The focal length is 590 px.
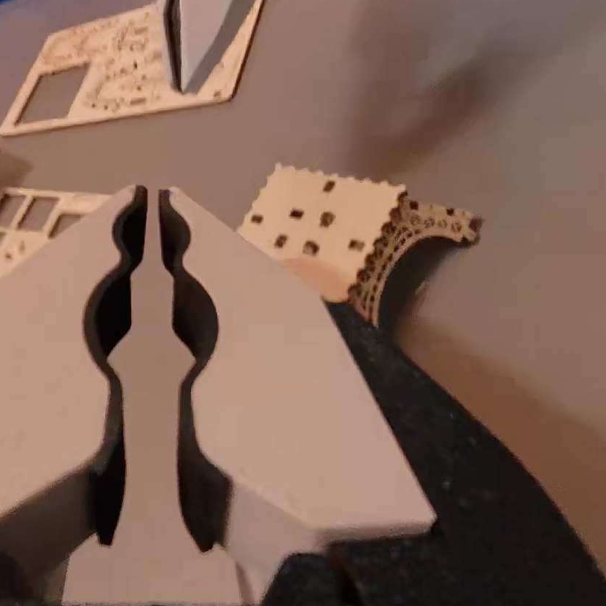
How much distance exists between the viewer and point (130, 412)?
21.5 cm

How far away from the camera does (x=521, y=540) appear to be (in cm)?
7.4

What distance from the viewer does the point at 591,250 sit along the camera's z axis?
197 millimetres

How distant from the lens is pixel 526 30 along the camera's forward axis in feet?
0.793

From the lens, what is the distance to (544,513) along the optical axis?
7.7 centimetres

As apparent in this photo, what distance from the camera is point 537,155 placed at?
21.7 centimetres
